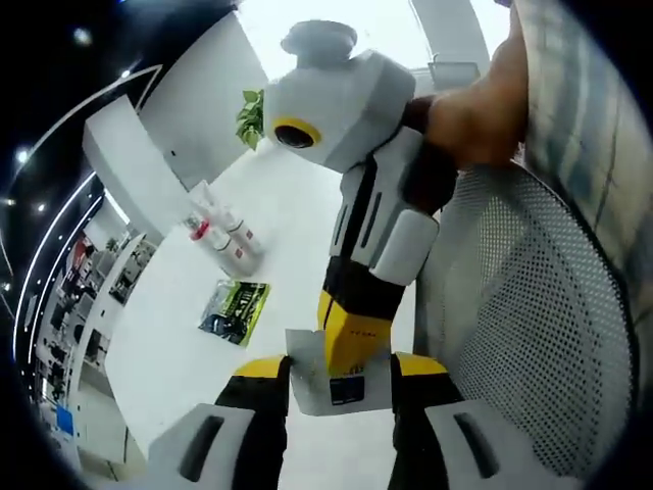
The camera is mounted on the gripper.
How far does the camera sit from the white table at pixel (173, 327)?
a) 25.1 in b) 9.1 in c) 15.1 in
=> c
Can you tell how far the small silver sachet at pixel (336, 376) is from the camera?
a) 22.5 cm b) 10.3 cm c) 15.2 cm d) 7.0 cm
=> b
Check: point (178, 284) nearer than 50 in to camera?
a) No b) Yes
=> b
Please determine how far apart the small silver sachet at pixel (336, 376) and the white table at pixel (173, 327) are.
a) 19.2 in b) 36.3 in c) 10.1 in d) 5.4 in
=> a
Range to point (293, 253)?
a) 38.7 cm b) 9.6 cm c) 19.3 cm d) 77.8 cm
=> a
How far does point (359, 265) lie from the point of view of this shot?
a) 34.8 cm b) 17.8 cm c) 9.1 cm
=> c
